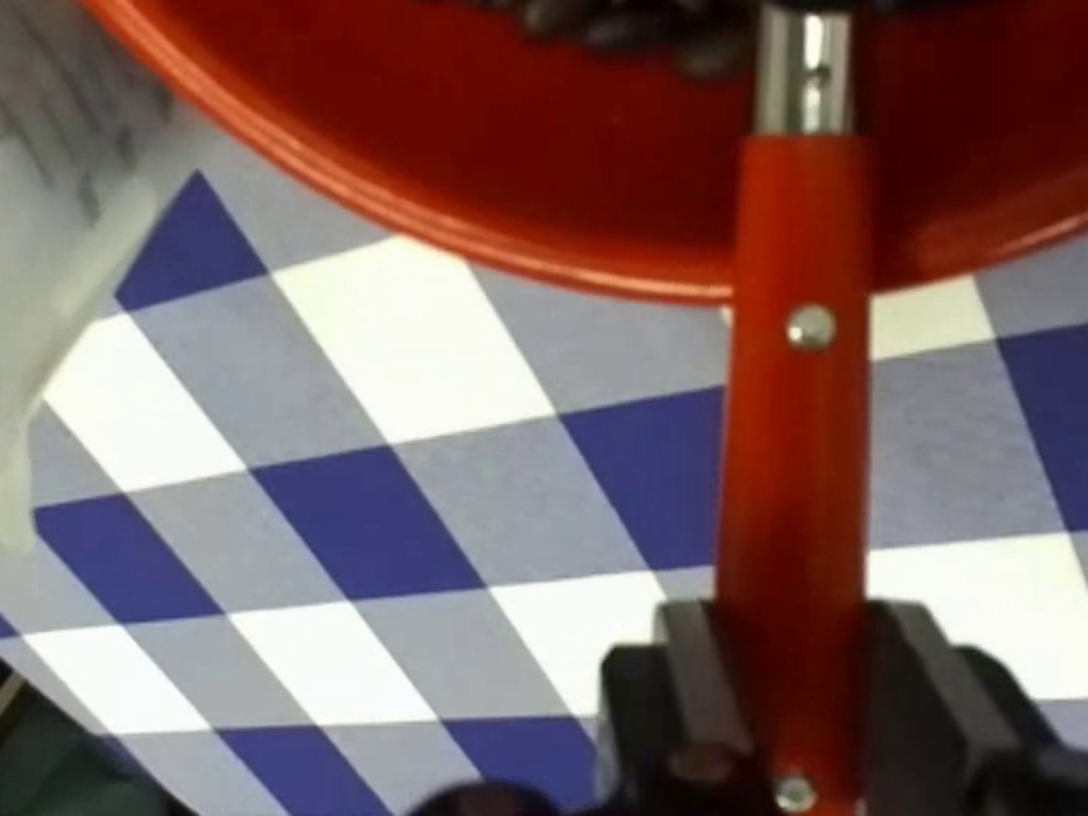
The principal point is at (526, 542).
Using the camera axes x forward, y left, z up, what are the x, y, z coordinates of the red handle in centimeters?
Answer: (15.6, -2.9, -0.3)
